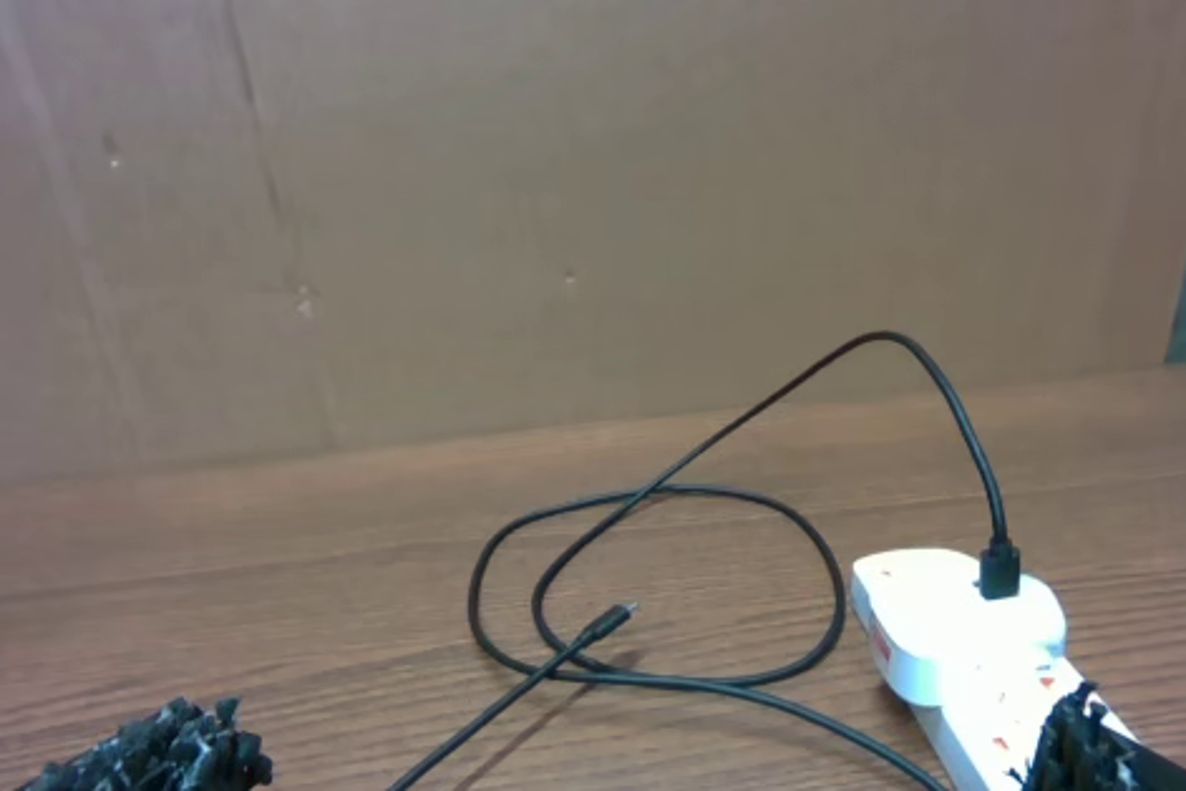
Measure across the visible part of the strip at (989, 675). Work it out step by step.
Physical size: about 6.6 cm
Endpoints: (917, 721), (1066, 627)
Size in the image = sqrt((1066 - 917)^2 + (721 - 627)^2) = 176 px
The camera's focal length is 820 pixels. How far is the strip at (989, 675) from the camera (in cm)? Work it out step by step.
Distance from the camera = focal length * physical size / size in the image = 820 * 6.6 / 176 = 30.8 cm
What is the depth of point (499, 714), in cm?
35.6
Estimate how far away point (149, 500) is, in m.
0.575
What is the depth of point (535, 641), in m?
0.399
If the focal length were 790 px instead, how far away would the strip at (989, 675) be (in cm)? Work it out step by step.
Distance from the camera = focal length * physical size / size in the image = 790 * 6.6 / 176 = 29.6 cm
